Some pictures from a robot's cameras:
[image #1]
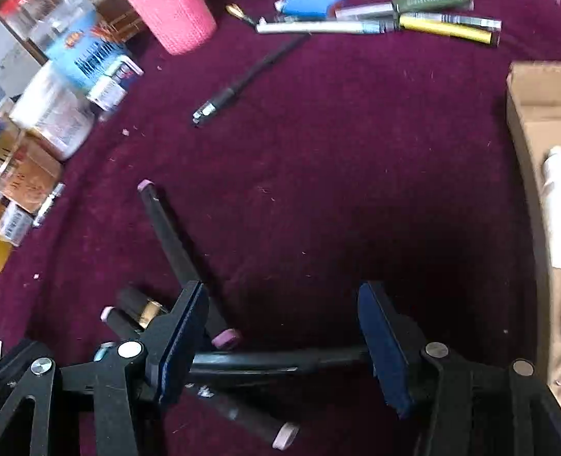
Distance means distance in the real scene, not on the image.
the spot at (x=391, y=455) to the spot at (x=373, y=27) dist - 0.303 meters.
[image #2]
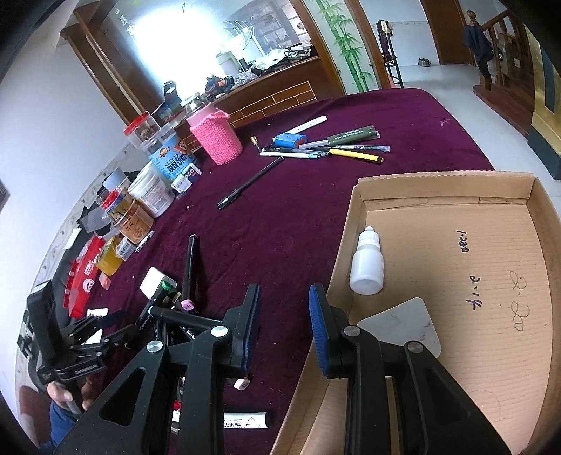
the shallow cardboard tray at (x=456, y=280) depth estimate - 0.124 meters.
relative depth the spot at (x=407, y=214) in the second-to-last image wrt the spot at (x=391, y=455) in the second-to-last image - 0.048 meters.
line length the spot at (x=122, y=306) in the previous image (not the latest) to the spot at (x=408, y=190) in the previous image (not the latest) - 0.184 meters.
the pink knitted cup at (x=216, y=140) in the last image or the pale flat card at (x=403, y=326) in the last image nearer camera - The pale flat card.
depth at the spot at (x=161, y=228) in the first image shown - 0.197 meters.
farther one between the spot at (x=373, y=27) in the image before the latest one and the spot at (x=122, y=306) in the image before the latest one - The spot at (x=373, y=27) in the image before the latest one.
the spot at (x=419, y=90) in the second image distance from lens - 0.343 meters.
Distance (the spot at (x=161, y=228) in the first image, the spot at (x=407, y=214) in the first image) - 0.149 meters.
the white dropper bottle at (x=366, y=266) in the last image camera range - 0.152 meters.
